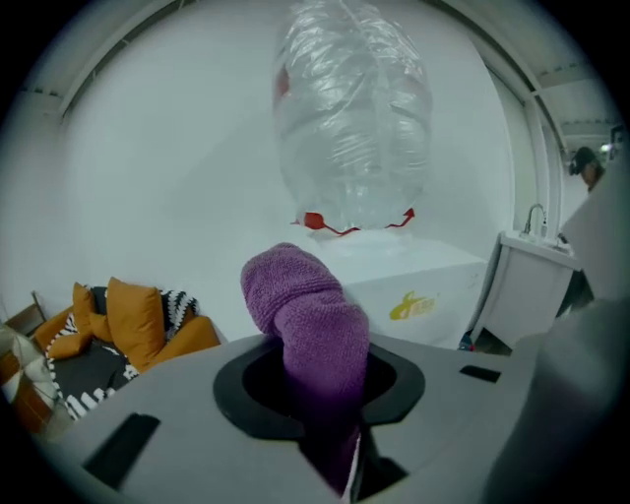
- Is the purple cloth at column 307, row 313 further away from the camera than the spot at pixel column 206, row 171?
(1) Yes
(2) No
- 2
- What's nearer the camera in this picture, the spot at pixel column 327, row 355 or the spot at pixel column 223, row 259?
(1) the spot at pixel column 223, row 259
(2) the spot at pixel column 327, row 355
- 2
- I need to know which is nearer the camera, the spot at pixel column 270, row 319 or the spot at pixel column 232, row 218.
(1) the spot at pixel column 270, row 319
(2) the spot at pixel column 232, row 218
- 1
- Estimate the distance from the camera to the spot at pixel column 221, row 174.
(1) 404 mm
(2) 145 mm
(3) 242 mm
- 1
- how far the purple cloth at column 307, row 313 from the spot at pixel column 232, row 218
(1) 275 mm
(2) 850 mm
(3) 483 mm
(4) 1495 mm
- 3
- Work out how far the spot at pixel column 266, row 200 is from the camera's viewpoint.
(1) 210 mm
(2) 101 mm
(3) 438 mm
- 3
